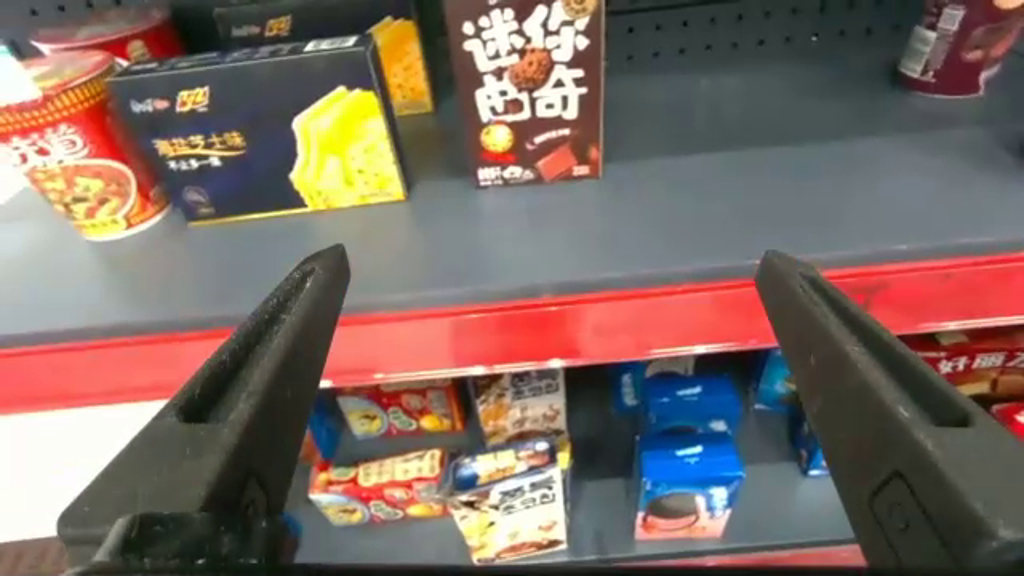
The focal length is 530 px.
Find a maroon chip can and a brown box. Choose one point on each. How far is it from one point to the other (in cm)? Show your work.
Maroon chip can: at (965, 32), depth ≈ 38.0 cm
Brown box: at (528, 42), depth ≈ 29.8 cm
Gap across the image ≈ 32.2 cm
Depth gap = 38.0 - 29.8 = 8.2 cm
Total distance = √(gap across the image² + depth gap²) = √(32.2² + 8.2²) = 33.2 cm
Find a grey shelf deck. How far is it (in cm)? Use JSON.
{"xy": [773, 154], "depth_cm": 37.5}
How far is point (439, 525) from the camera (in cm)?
63.3
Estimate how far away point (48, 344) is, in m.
0.297
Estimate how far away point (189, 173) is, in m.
0.337
